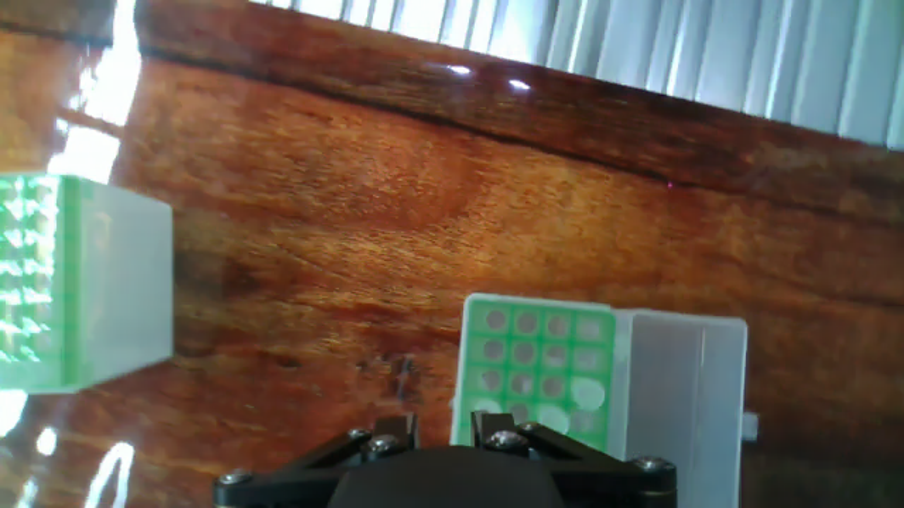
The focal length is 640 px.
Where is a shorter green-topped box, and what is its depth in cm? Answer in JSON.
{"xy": [86, 239], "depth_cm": 35.8}
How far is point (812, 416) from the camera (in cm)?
47.6
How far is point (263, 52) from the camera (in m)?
0.483
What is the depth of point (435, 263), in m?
0.478
